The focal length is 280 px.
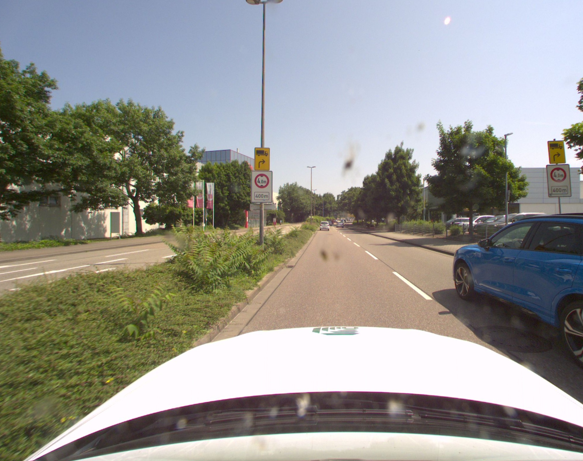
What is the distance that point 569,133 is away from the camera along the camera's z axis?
8.03m

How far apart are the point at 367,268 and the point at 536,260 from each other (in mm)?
5701

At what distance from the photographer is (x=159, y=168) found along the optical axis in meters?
29.5

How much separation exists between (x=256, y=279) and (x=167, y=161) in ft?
89.0

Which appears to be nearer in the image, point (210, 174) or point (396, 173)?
point (396, 173)

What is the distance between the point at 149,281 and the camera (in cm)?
399

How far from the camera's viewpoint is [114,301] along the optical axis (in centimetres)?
335

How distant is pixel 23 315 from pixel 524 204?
43.6 meters

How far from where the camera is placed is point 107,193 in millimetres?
25177

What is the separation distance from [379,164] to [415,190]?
11.1m

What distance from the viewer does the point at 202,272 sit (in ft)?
14.2

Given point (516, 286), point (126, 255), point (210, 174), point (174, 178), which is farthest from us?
point (210, 174)

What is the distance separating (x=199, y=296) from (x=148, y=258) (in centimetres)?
1103

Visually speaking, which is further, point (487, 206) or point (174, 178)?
point (174, 178)

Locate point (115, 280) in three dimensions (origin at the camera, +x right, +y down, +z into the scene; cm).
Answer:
(-204, 57, 373)

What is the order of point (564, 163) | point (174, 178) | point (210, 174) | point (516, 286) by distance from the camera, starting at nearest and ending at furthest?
point (516, 286), point (564, 163), point (174, 178), point (210, 174)

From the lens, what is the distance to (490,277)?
413cm

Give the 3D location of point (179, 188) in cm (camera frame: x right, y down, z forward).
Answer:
(-1129, -429, 3125)

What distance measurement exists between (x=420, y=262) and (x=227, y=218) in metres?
48.9

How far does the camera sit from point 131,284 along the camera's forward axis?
3855mm

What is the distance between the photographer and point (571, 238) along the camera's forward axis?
2828 millimetres

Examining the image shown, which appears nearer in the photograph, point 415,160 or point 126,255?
point 126,255

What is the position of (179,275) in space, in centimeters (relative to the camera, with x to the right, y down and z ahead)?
(-176, 70, 491)
